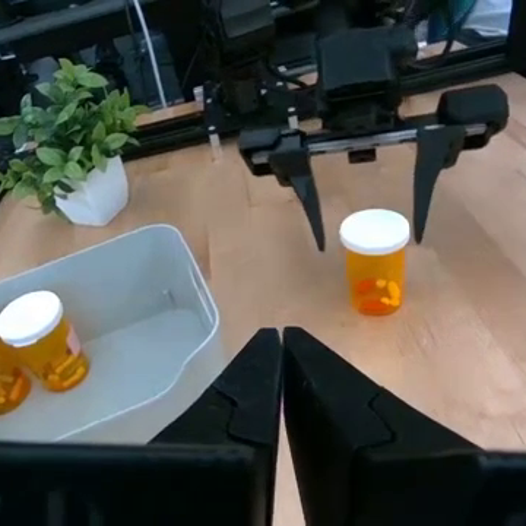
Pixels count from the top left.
**How far is the white pot at pixel [95, 202] from the orange pill bottle at pixel [374, 228] (mm)?**
296 mm

**Planning a pinch grasp on the white pot: how wide is it (mm)?**
75 mm

**Let me know the length of the orange pill bottle at pixel [374, 228]. [mm]**
75 mm

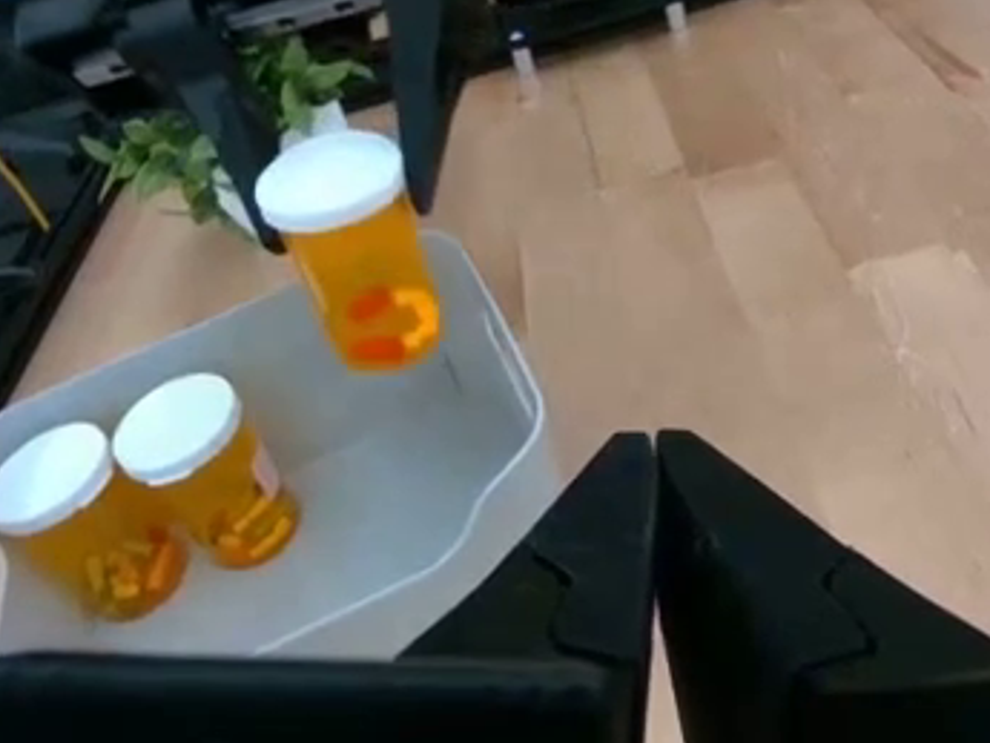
**How far is the orange pill bottle at pixel [331, 187] from the cap at pixel [176, 431] (mm)?**
114 mm

**Planning a pinch grasp on the cap at pixel [176, 431]: how wide is it (mm)?**
46 mm

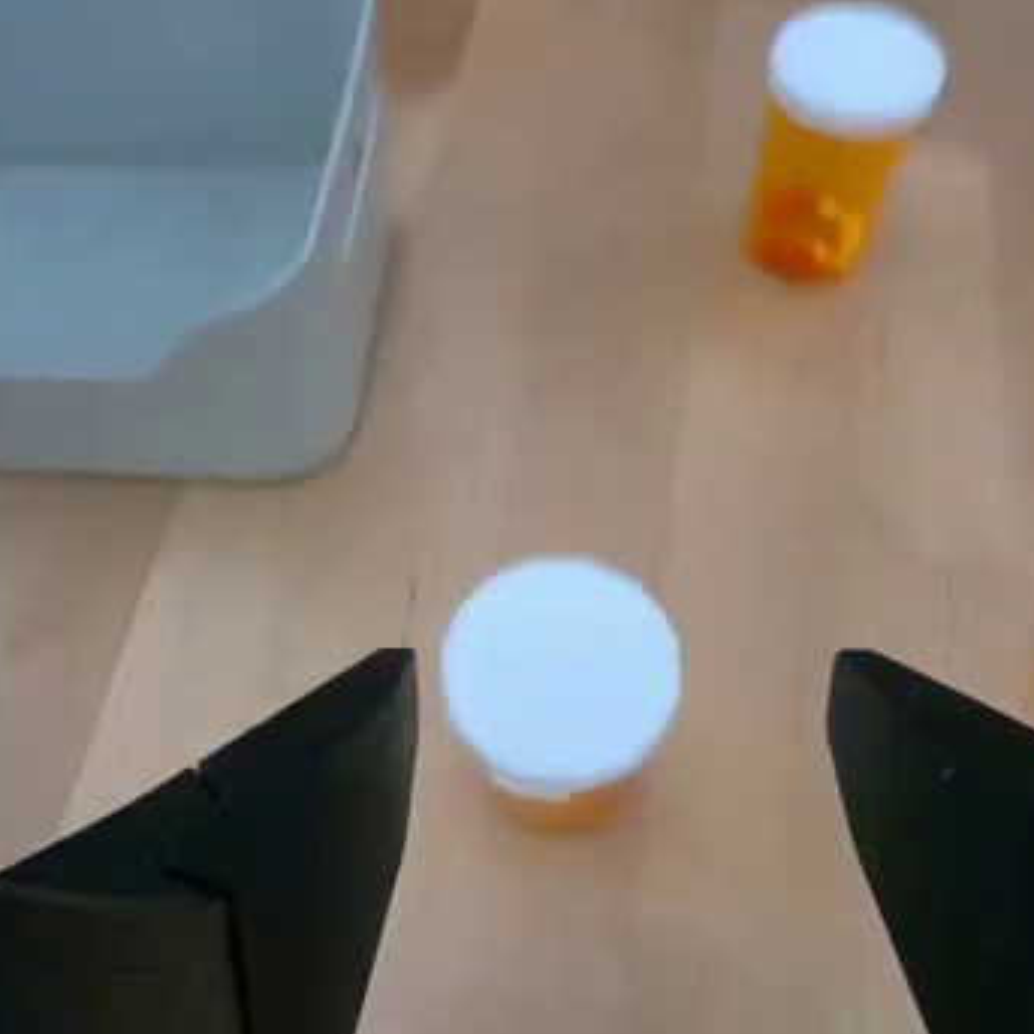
**Planning a pinch grasp on the white cap at pixel [562, 640]: how wide is it (mm)?**
44 mm

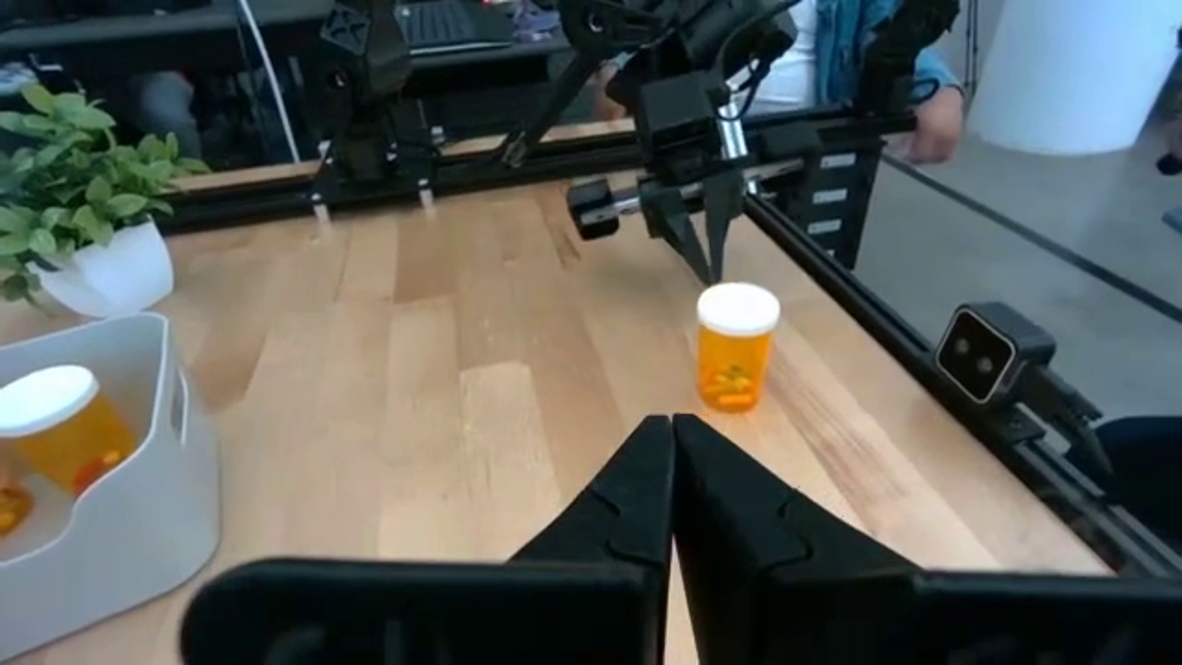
**Planning a pinch grasp on the pill bottle at pixel [735, 305]: how wide is it (mm)?**
40 mm

